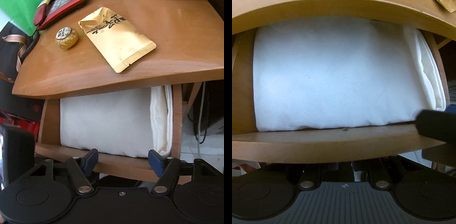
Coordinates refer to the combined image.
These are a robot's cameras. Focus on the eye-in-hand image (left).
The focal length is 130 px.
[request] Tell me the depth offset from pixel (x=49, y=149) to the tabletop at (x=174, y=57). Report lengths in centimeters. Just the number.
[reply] -8
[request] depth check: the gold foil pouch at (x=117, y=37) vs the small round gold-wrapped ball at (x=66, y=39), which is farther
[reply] small round gold-wrapped ball
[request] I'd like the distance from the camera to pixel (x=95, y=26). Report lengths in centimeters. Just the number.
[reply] 15
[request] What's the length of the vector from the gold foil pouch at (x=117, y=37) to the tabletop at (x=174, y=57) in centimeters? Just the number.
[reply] 7
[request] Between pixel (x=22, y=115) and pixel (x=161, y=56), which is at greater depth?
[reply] pixel (x=22, y=115)
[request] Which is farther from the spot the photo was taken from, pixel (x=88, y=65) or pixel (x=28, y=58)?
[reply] pixel (x=28, y=58)
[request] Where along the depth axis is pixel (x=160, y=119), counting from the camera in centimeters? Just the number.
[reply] 19
